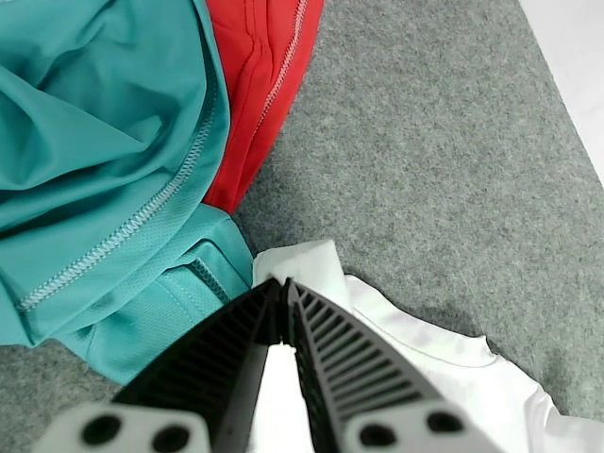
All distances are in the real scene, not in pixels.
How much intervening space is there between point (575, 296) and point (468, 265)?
100mm

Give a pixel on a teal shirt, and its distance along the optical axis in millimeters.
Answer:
(84, 142), 156 millimeters

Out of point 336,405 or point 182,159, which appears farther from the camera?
point 182,159

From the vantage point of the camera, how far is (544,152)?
31.4 cm

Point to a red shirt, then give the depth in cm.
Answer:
(259, 84), 22.4 cm

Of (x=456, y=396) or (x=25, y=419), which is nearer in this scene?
(x=25, y=419)

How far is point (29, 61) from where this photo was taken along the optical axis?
0.155m

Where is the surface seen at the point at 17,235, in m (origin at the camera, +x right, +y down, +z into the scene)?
(-0.099, 0.004, 0.154)

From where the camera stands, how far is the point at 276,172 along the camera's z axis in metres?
0.234

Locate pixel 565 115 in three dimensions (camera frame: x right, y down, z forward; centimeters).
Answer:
(20.9, -8.3, 33.3)

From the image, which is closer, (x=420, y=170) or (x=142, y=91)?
(x=142, y=91)

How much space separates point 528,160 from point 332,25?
0.168 meters

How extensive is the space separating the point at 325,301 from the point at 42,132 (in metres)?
0.113

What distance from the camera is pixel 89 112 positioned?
168 millimetres

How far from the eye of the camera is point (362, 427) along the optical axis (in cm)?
7.4

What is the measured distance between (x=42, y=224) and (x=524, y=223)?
11.42 inches

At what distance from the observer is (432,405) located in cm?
7.8

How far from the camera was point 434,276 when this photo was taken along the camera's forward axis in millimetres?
267

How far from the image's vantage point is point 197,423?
0.073 meters
